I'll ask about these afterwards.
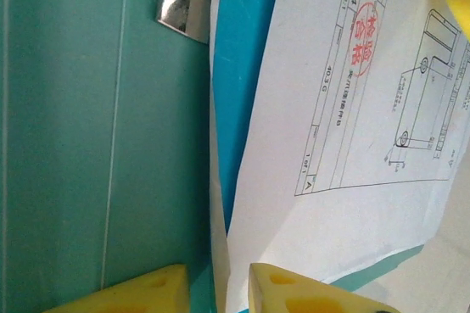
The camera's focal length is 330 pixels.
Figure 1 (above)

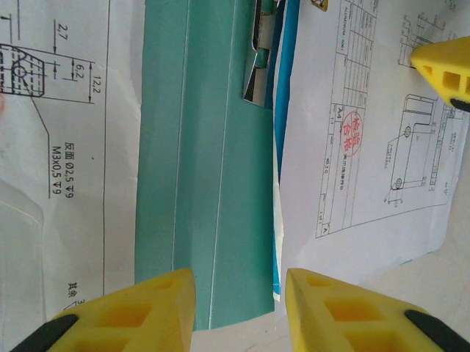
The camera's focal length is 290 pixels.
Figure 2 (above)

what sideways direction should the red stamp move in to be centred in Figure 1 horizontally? left
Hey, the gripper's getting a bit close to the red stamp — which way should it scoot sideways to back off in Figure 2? left
